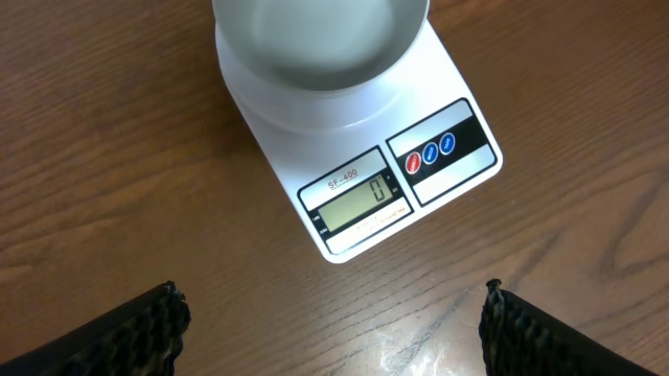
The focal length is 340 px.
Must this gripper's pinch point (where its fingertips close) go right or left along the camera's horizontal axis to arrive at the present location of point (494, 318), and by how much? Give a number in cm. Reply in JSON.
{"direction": "right", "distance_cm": 4.5}

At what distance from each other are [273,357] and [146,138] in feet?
0.64

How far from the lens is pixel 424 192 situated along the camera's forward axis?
0.810 ft

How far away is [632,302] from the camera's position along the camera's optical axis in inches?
10.22

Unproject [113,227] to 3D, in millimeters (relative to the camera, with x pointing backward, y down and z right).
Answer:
(-258, 30, -171)

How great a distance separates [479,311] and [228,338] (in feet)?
0.63

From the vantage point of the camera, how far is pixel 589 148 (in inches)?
10.50

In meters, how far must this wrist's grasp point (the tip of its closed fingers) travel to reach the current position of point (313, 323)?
0.17

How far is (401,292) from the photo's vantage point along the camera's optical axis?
0.26 metres

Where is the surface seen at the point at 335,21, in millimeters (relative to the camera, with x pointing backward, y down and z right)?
(-224, -110, -2)

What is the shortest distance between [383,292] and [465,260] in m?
0.07

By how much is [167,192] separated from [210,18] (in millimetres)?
143

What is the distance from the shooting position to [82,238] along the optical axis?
0.26 meters

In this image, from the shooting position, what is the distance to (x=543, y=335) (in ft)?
0.25

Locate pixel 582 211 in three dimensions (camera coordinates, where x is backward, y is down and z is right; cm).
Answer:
(-26.4, 1.8, 19.2)

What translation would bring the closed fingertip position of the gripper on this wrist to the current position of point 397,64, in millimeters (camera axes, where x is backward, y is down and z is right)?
(-87, -100, 33)

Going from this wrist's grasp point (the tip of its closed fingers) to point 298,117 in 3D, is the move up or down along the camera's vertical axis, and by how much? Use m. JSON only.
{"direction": "up", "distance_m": 0.080}

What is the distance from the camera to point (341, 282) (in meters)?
0.26

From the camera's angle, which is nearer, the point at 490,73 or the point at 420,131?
the point at 420,131

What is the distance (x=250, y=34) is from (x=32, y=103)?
0.19 meters

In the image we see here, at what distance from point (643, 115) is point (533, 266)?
152mm

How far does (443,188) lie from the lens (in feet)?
0.81

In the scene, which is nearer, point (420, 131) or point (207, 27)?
point (420, 131)

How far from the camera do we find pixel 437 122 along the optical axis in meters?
0.24
